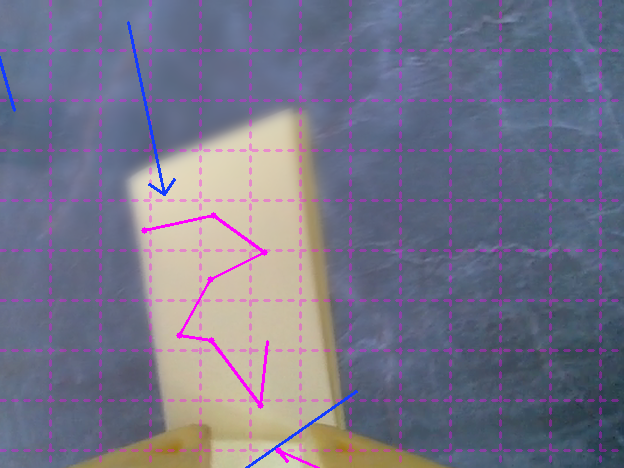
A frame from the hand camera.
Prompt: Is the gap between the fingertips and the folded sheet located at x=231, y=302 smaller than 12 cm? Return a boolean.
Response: True

